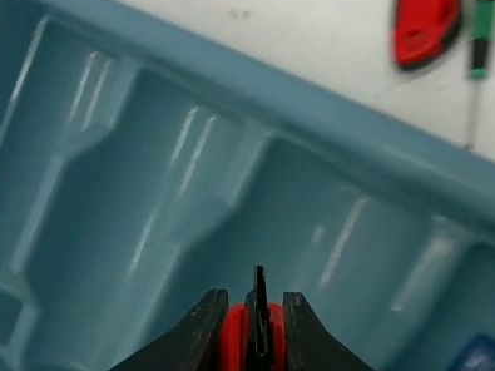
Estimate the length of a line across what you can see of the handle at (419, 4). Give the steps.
Physical size ≈ 3.4 cm
Edges: (396, 3), (460, 6)
Size in the image = √((460 − 396)² + (6 − 3)²) = 64 px
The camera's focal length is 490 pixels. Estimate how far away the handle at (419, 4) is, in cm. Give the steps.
Depth = focal length × physical size / size in the image = 490 × 3.4 / 64 = 26.0 cm
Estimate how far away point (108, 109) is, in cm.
33.4
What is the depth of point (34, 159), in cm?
41.3
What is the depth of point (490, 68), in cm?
26.6
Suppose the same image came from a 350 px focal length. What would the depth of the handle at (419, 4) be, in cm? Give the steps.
Depth = focal length × physical size / size in the image = 350 × 3.4 / 64 = 18.6 cm
